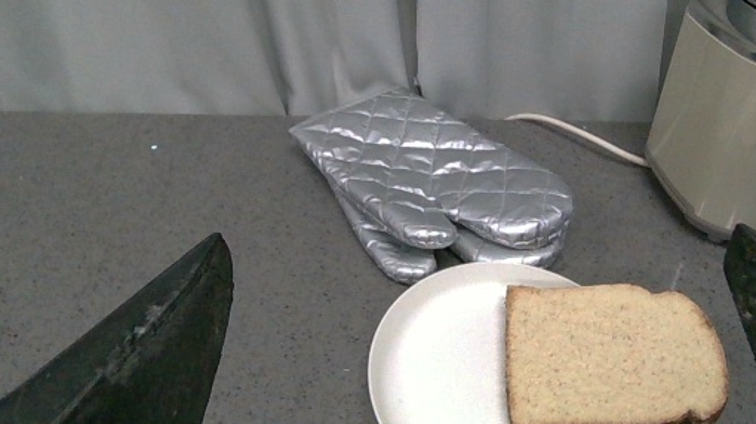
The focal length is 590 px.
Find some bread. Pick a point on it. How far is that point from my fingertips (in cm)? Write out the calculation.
Where the fingertips would meet: at (476, 246), depth ~ 10.2 cm
Bread: at (618, 359), depth ~ 39.3 cm
Forward = object depth - fingertip depth = 39.3 - 10.2 = 29.1 cm
Right of the fingertips ~ 12.5 cm
Down from the fingertips ~ 12.8 cm
Straight-line distance = sqrt(forward**2 + right**2 + down**2) = sqrt(29.1**2 + 12.5**2 + 12.8**2) = 34.2 cm
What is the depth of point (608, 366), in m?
0.390
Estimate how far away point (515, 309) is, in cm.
43.5
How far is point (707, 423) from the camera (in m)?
0.359
